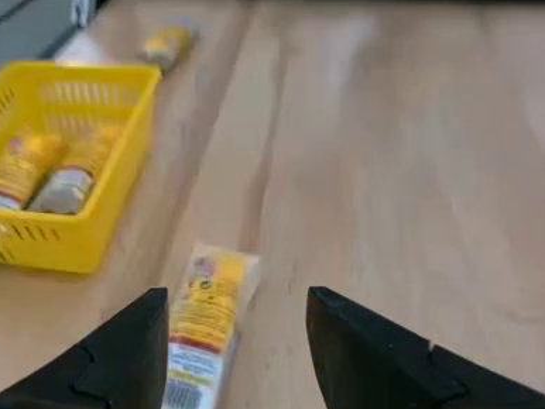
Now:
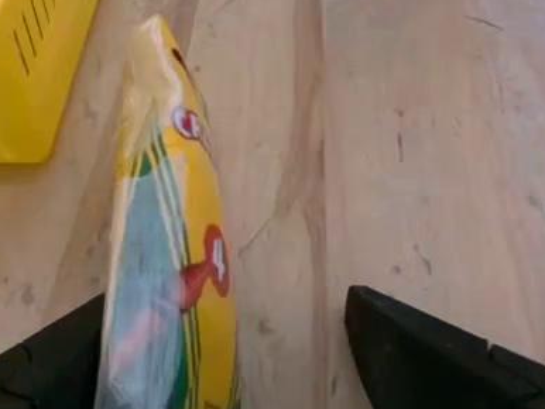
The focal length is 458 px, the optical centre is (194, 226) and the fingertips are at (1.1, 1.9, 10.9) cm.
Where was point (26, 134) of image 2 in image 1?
[87, 257]
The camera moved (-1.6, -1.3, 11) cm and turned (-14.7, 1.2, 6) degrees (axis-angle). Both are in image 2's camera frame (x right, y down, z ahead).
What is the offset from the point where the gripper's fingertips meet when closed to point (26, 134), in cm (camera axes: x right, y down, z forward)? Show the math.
In image 1: (87, 257)
Lens distortion: small
Without the rotation = (87, 257) rotated by (14.7, -1.2, -6) degrees = (73, 150)
Parallax in x = 73 - 26 = 47 px
Pixels from centre = 73 - 194 = -121 px
Depth = (focal length * move right - pixels from centre * move ahead) / parallax = (458 * (-1.6) - (-121) * 11) / 47 = (-732.8 - (-1331)) / 47 = 598.2 / 47 = 12.7 cm
Right of the camera = (x - centre x) * depth / focal length = (26 - 194) * 12.7 / 458 = -4.7 cm
Down from the camera = (y - centre y) * depth / focal length = (134 - 226) * 12.7 / 458 = -2.6 cm
From the fingertips = (right, down, depth) - fingertips = (-4.7, -2.6, 12.7) - (1.1, 1.9, 10.9) = (-5.8, -4.5, 1.8) cm
Between the fingers? no
